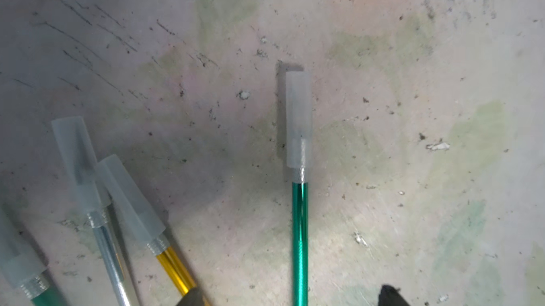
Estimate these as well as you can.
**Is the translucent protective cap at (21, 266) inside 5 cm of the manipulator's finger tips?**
No

